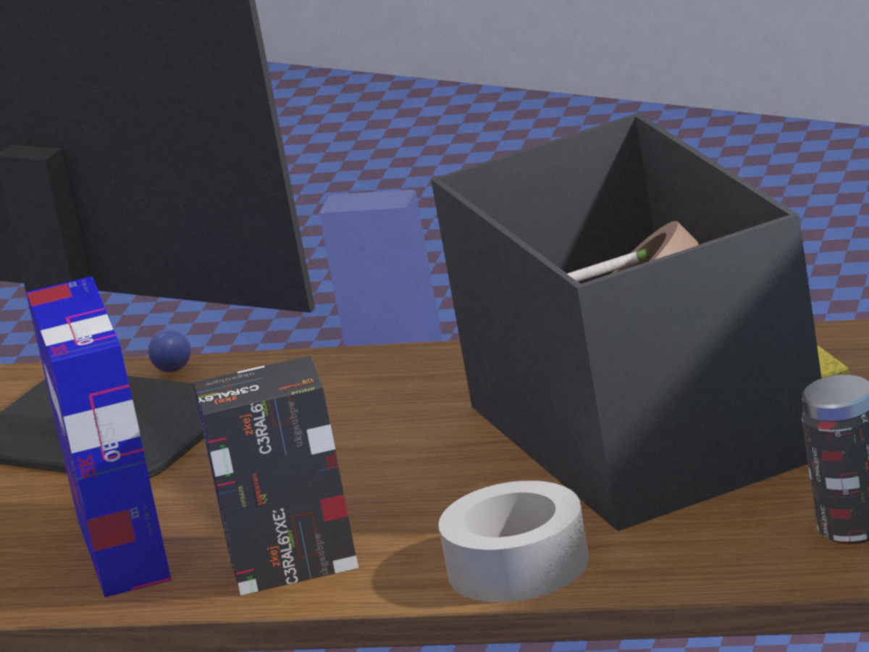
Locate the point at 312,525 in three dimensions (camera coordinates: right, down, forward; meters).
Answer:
(-0.099, 0.163, 3.276)

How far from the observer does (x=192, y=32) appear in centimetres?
335.9

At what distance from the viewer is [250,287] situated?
3.452m

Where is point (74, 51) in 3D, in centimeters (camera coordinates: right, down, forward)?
(-30.8, -23.5, 343.8)

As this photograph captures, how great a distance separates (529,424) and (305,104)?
3.422 metres

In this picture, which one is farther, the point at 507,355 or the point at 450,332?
the point at 450,332

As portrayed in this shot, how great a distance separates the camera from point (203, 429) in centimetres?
326.8

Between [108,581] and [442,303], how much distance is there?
2653 millimetres

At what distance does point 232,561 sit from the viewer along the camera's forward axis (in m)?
3.294

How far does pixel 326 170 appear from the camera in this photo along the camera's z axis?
6500 mm

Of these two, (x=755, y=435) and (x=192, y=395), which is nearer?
(x=755, y=435)

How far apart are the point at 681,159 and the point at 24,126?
57.5 centimetres

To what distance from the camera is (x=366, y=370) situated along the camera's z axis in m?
3.647

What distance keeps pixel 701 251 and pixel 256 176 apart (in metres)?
0.406

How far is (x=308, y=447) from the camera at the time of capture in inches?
127.89

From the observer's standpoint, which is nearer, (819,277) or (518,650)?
(518,650)

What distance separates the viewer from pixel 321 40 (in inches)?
272.09
